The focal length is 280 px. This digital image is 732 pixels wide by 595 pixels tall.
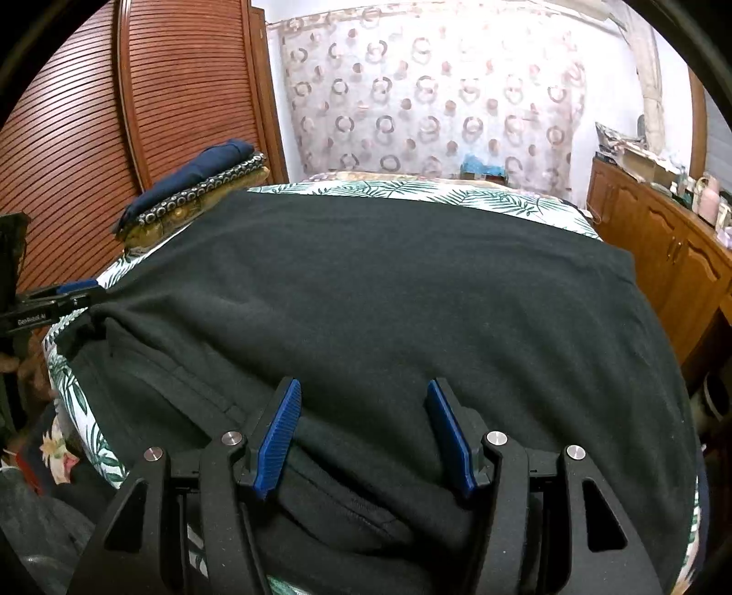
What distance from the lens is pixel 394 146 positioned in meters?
1.82

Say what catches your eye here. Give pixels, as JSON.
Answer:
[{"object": "cluttered wooden dresser", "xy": [668, 238]}, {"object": "slatted wooden wardrobe", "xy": [92, 115]}]

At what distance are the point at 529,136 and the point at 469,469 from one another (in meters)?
2.11

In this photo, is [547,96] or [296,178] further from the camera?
[296,178]

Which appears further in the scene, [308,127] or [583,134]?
[308,127]

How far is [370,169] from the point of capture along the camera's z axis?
1.99 meters

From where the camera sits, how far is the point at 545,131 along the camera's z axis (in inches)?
53.52

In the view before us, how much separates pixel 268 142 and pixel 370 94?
0.93m

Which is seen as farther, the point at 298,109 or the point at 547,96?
the point at 298,109

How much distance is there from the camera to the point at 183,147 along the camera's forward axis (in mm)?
749

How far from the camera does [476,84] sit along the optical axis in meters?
1.34

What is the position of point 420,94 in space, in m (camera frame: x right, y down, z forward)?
(0.353, -1.449, 1.509)

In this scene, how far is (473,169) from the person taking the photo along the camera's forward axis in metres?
1.65

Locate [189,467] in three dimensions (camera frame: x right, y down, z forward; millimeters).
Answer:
(-50, 44, 61)

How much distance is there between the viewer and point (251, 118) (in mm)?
1029

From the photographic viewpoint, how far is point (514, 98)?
1305 mm

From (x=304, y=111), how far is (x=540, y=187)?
1.82 meters

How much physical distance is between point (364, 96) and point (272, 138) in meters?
0.88
